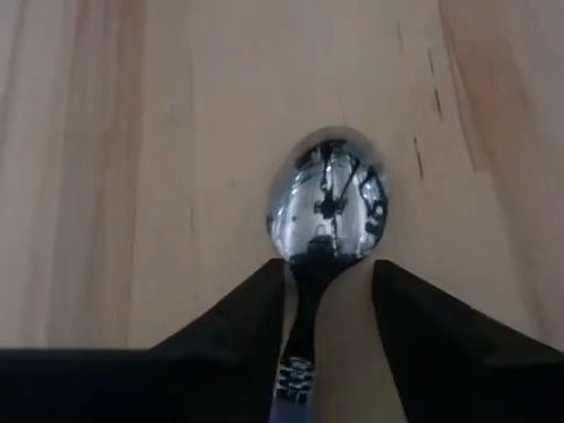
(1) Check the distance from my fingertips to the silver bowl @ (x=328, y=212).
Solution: 24 millimetres
